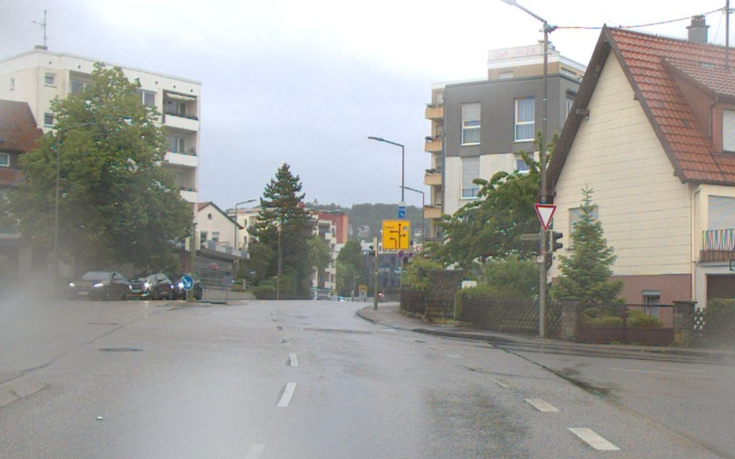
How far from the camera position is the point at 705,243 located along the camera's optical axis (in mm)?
31976

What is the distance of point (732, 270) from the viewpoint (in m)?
30.7

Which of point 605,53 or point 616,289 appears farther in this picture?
point 605,53

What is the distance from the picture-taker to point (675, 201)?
108 ft

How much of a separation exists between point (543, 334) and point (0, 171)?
188 ft

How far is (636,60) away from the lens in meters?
34.9

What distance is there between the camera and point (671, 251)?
1296 inches

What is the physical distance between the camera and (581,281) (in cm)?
3184

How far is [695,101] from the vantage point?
112ft

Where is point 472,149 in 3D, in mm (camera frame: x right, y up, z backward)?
(5909, 4234, -64541)

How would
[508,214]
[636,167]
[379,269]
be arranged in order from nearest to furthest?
[636,167]
[508,214]
[379,269]

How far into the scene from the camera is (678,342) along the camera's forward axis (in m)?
28.3

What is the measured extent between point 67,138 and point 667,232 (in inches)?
1979

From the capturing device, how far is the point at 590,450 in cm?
1053

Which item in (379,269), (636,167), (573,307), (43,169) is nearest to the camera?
(573,307)

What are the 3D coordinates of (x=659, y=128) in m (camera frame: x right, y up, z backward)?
(8.44, 2.81, -32.95)

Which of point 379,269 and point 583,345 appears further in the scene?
point 379,269

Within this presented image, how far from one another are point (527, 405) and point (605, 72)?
2390 centimetres

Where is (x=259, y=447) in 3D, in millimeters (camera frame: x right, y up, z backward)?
(-977, -1892, -10546)

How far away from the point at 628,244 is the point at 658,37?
6525 millimetres

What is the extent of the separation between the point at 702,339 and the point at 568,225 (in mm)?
10573

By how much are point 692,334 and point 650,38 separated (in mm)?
11563

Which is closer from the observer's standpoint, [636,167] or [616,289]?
[616,289]
